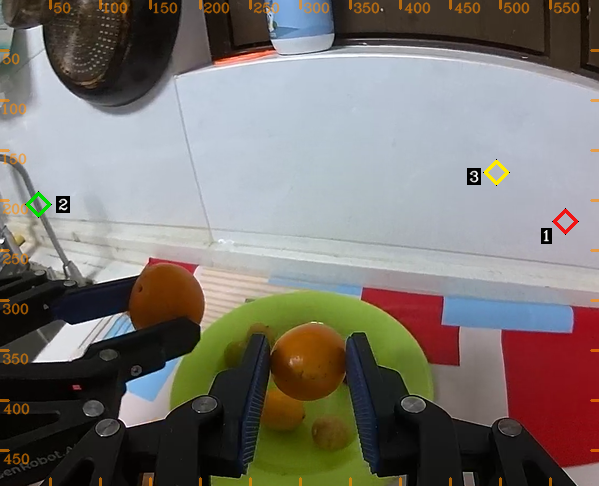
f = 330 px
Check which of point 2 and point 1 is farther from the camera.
point 2
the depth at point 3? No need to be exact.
0.24 m
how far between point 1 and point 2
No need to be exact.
0.60 m
